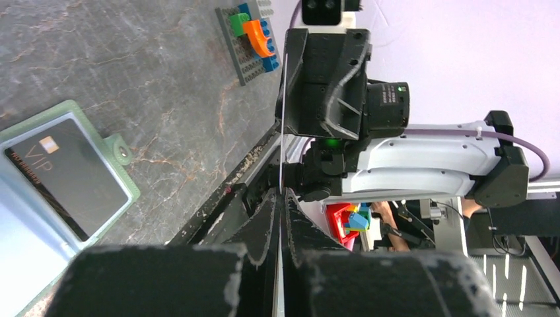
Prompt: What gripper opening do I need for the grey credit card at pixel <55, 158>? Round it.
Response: around 5 centimetres

